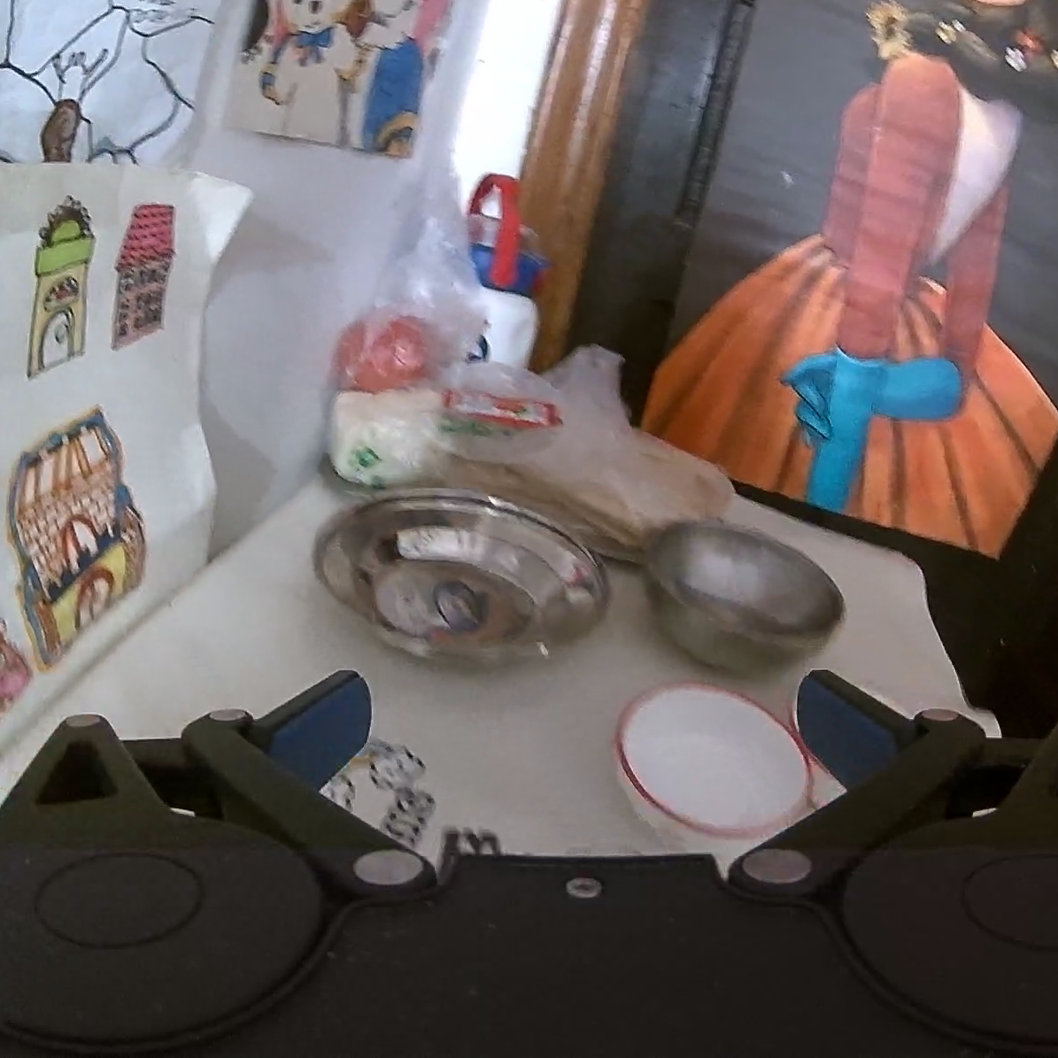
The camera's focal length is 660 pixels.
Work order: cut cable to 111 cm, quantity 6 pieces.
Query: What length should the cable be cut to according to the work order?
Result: The cable should be cut to 111 cm.
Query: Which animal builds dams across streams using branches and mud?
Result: The beaver
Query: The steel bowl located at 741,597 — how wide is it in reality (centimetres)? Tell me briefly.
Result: Somewhere near 11.9 centimetres.
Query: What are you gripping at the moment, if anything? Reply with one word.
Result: Nothing
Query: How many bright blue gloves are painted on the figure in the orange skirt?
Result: The figure is painted with two bright blue gloves.
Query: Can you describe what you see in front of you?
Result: A white table against a wall with drawings holds a shiny metal plate, a metal bowl, a white bowl with a red rim and some plastic bags, next to a painting of a figure in an orange skirt.
